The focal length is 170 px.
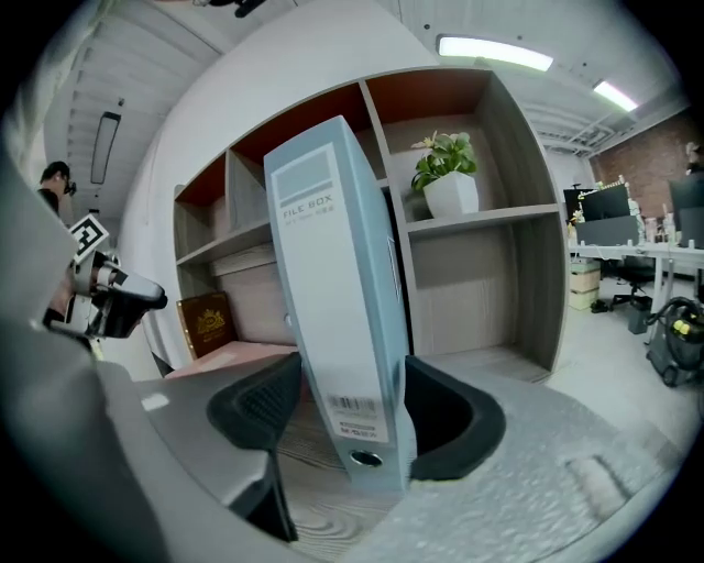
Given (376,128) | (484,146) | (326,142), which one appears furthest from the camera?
(484,146)

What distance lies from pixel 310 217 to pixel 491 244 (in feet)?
1.200

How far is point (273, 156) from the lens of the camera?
0.083 meters

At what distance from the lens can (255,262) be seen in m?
0.412

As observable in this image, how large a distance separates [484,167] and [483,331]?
0.357 meters

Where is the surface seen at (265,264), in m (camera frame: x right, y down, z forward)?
(-0.238, -0.028, 0.418)

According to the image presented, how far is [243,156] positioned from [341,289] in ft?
1.455

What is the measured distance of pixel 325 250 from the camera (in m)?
0.085

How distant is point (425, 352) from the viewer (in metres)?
0.338

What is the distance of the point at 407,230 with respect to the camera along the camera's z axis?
7.82 inches

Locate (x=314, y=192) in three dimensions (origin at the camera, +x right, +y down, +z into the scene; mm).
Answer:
(-20, -42, 78)

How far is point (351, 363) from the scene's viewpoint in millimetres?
83

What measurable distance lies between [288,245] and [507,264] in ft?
1.327

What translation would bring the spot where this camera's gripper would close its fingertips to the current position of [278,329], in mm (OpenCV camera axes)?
(-207, 104, 332)

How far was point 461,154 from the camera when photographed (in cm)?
18.5

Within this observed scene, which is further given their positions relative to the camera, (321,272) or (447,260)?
(447,260)

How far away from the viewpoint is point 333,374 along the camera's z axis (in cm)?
9.3

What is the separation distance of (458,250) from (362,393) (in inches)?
12.52

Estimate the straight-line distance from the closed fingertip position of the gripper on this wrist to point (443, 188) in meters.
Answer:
0.252

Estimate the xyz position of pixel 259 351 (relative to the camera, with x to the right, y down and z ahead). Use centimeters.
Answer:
(-24.8, 20.1, 37.8)

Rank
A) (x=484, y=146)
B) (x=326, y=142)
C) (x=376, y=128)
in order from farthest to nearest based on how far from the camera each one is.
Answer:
(x=484, y=146) > (x=376, y=128) > (x=326, y=142)

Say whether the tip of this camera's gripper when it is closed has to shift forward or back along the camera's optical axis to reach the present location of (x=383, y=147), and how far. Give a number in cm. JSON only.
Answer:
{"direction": "forward", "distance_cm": 8.4}

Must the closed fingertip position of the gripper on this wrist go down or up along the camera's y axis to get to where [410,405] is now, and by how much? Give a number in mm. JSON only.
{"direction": "down", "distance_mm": 18}

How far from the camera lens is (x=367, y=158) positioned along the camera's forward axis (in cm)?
32.3

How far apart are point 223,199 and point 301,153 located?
57.4 centimetres

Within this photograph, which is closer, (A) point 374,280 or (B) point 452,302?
(A) point 374,280

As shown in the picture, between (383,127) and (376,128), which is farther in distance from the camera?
(383,127)
